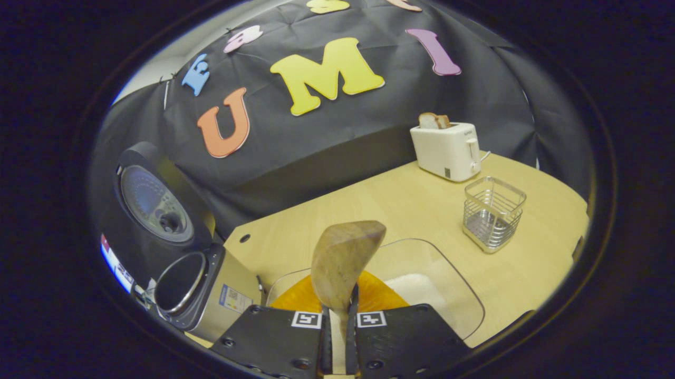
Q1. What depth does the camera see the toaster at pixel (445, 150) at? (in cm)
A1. About 37.4 centimetres from the camera.

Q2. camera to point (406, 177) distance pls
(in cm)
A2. Depth: 55.0 centimetres.

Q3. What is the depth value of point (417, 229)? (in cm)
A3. It's roughly 33.4 centimetres from the lens.

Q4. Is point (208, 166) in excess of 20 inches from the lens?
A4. Yep

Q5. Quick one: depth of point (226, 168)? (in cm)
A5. It's 63.2 centimetres away.

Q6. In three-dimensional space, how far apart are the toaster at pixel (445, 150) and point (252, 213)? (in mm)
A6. Estimated: 816 millimetres.

